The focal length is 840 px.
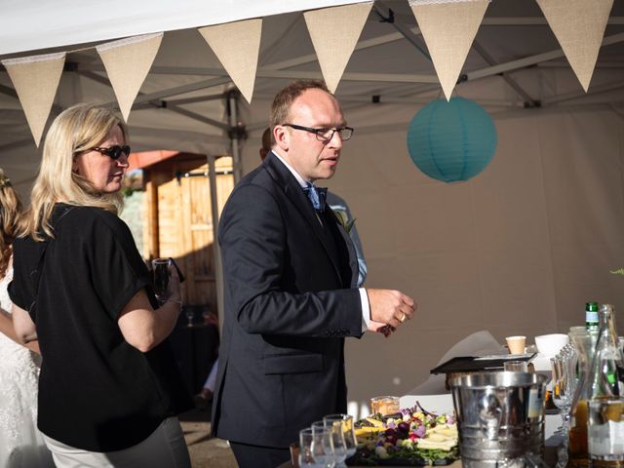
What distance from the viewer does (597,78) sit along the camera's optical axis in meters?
5.09

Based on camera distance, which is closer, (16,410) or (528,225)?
(16,410)

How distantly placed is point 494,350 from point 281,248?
1.57 meters

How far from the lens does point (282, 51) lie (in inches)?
187

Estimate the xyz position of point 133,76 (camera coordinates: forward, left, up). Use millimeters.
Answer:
(2713, 578, 508)

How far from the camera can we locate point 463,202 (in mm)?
5406

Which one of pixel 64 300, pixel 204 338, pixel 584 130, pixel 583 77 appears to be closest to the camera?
pixel 64 300

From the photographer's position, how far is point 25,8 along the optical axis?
2662mm

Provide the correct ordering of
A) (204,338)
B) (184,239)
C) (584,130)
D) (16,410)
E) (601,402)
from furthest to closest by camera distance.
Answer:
(184,239) > (204,338) > (584,130) > (16,410) > (601,402)

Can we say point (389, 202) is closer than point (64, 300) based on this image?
No

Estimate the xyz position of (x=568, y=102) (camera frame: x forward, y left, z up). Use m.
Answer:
(5.18, -1.58, 0.81)

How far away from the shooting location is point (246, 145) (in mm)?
5555

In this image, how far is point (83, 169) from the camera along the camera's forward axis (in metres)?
2.06

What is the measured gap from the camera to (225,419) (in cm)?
192

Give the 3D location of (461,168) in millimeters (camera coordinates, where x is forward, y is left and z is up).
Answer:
(3982, -709, 312)

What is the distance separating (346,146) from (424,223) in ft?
2.36

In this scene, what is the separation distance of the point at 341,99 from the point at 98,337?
12.0 feet

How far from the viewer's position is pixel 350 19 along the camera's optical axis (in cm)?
243

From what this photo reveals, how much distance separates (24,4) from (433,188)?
3269mm

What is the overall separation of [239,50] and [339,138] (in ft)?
2.35

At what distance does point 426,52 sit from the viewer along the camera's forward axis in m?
4.52

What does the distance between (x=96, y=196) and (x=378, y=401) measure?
34.3 inches

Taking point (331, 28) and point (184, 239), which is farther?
point (184, 239)
